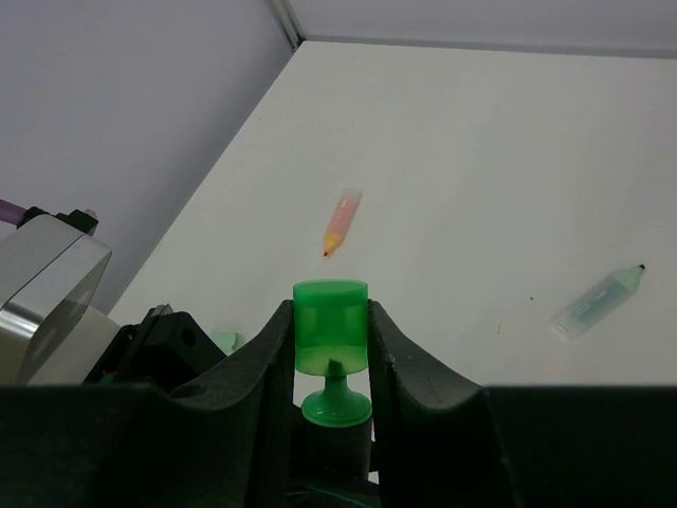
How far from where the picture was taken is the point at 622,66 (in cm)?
52.1

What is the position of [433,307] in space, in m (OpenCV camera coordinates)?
(0.107, 0.058, 0.458)

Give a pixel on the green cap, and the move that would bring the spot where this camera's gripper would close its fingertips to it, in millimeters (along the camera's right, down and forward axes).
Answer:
(330, 337), offset (0, 7, -10)

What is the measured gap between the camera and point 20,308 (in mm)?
103

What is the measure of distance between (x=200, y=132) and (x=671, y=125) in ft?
2.225

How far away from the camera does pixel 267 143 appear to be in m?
0.686

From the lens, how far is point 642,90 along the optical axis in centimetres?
49.5

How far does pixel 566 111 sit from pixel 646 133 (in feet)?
0.303

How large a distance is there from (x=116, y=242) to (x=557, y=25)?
0.733m

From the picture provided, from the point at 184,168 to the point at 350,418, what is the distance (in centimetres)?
67.1

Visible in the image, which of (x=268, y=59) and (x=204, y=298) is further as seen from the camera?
(x=268, y=59)

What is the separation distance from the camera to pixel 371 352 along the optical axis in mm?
117

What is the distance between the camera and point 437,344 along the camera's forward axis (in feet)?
1.436

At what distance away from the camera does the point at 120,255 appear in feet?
2.223

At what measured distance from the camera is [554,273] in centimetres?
43.0

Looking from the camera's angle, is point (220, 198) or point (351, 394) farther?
point (220, 198)

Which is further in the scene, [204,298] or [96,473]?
[204,298]

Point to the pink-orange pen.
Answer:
(341, 221)

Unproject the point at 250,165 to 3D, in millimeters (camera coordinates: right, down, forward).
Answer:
(-141, -147, 675)
